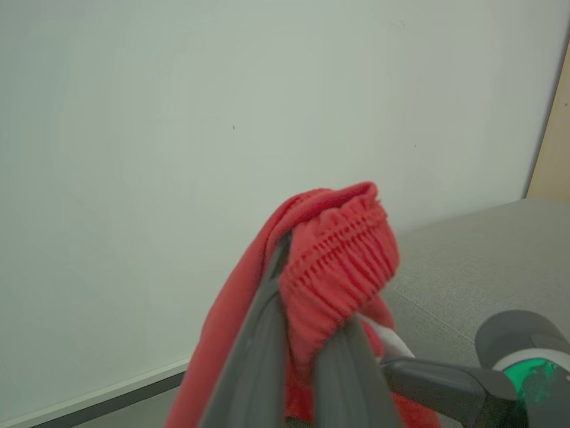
The range from the camera to the spot at [1, 400] is 0.510 m.
Looking at the spot at [336, 90] and the spot at [459, 125], what sits nearer the lens is the spot at [336, 90].
As the crow flies, the spot at [163, 323] to the spot at [459, 125] is 1.030 m.
Along the camera's viewing axis, the spot at [510, 210] is 0.885 m out.
Measured from the camera, the spot at [163, 323] is 0.628 m away.
Between the spot at [452, 100] and the spot at [563, 195], the object deeper in the scene is the spot at [563, 195].
The segment joining the spot at [452, 100] and the spot at [510, 210] has a length of 0.405 m.
Taking depth into account, the spot at [1, 400] and the spot at [563, 195] are 1.757 m apart.
